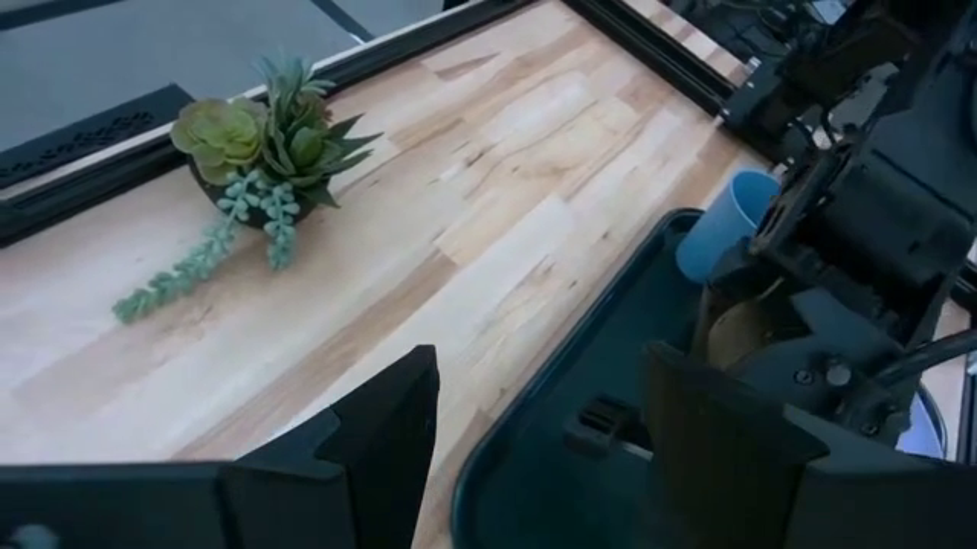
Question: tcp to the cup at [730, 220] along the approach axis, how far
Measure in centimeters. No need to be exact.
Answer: 34 cm.

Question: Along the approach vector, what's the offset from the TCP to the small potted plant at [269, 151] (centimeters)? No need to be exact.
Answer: 26 cm.

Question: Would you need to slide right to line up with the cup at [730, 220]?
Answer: Yes.

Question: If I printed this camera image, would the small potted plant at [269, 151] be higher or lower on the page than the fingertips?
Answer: Higher.

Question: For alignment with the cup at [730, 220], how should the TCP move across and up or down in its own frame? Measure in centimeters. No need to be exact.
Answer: 20 cm to the right, 5 cm down.

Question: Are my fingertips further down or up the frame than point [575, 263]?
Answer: Down.

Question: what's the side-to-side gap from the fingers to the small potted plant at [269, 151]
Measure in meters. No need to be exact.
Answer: 0.17 m to the left.

